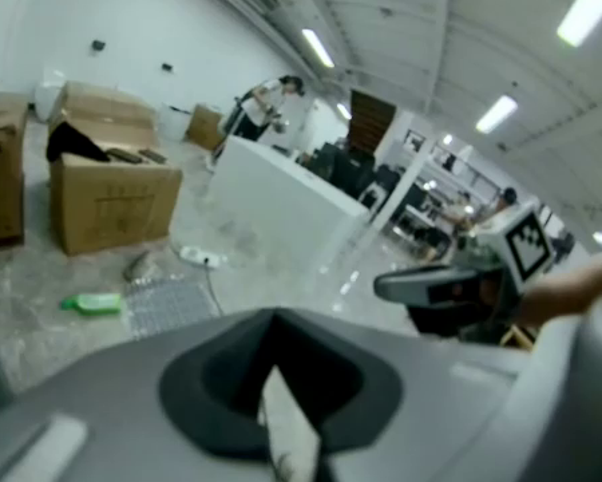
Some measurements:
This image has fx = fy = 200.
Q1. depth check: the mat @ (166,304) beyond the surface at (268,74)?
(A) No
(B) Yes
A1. A

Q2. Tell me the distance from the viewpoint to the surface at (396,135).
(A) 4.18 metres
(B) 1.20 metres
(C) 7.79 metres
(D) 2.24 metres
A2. A

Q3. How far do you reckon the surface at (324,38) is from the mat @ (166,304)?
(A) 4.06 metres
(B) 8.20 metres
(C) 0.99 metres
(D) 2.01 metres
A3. A

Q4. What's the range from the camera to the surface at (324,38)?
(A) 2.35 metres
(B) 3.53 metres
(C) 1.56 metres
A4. A

